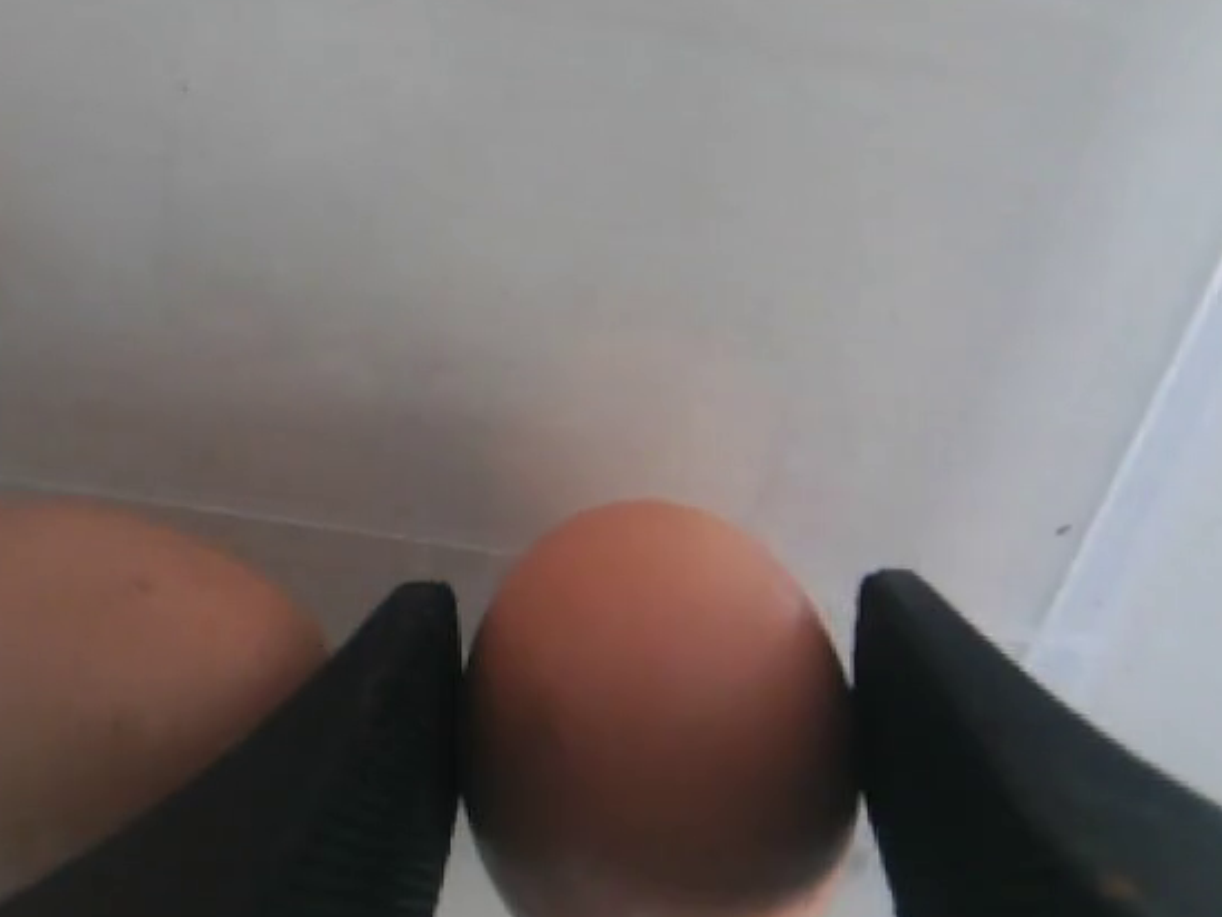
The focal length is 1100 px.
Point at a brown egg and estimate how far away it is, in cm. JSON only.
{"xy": [661, 786], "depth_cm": 9.9}
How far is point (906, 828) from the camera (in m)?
0.101
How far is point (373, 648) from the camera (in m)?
0.100
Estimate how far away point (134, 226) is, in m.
0.120
